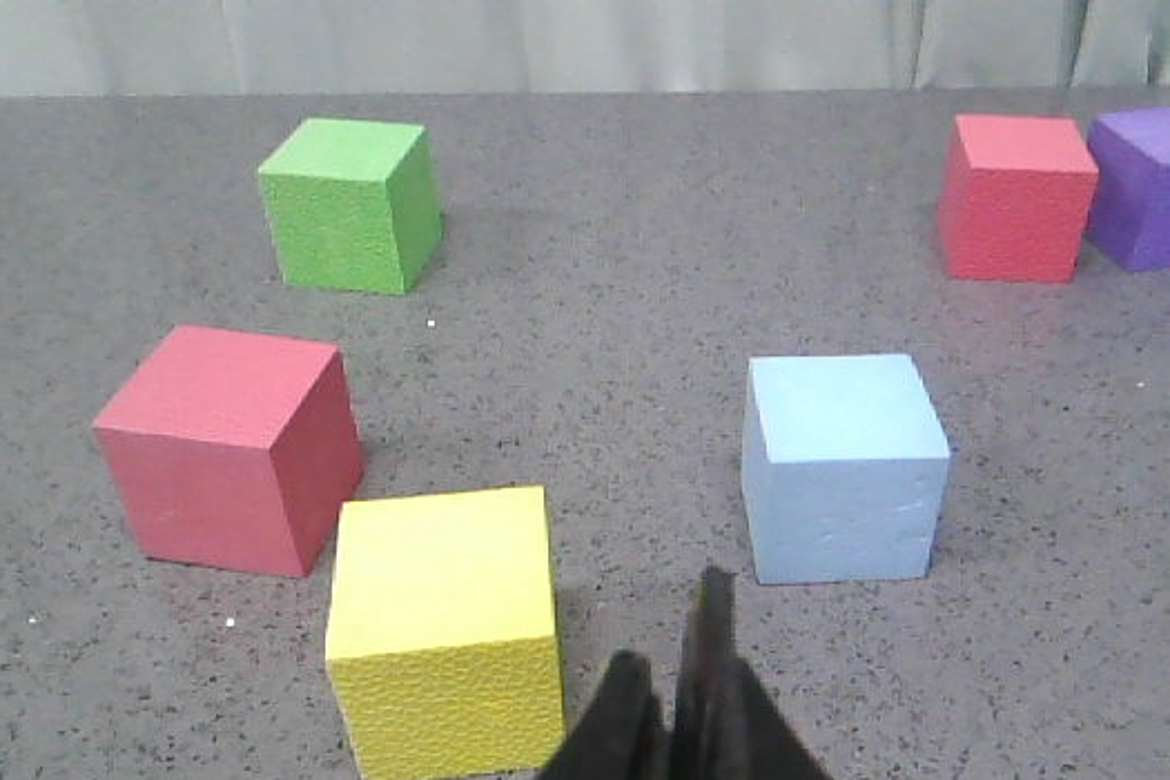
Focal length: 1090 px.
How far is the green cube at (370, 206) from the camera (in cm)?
52.3
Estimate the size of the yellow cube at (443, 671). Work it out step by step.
True size ≈ 8.3 cm
Endpoints: (428, 495), (453, 775)
Size in the image = √((453 - 428)² + (775 - 495)²) = 281 px
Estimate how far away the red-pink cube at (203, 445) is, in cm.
36.9
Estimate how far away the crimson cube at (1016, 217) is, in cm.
55.2
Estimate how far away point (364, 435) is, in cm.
44.9
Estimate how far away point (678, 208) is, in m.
0.607
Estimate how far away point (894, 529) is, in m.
0.377
